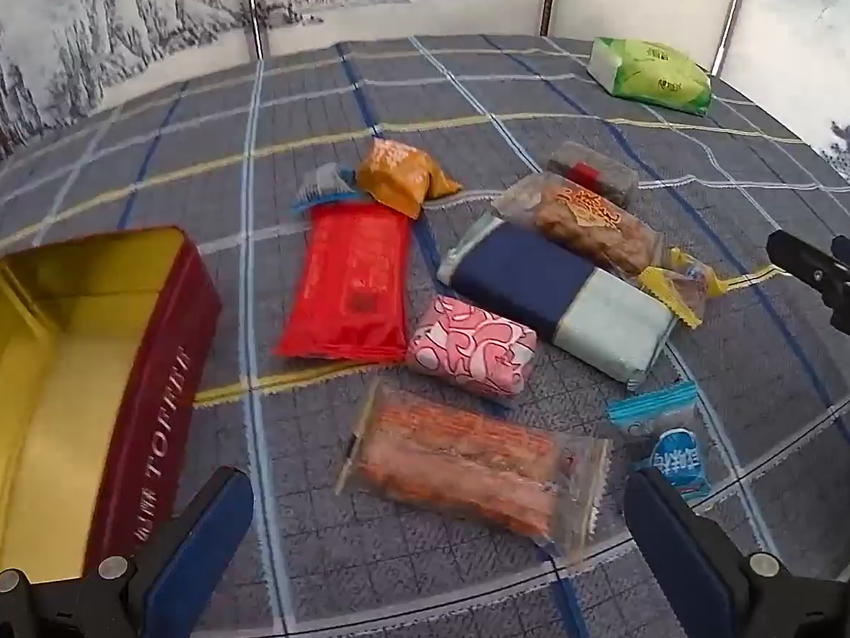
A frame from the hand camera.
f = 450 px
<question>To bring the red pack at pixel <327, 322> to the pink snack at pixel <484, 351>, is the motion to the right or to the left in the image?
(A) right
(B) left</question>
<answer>A</answer>
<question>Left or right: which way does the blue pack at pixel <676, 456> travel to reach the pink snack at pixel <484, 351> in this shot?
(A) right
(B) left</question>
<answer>B</answer>
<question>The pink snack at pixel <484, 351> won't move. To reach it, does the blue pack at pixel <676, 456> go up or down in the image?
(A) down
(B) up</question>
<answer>B</answer>
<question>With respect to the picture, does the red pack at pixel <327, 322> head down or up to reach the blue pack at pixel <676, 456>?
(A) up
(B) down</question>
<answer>B</answer>
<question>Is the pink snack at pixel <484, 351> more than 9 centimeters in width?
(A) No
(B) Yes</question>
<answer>A</answer>
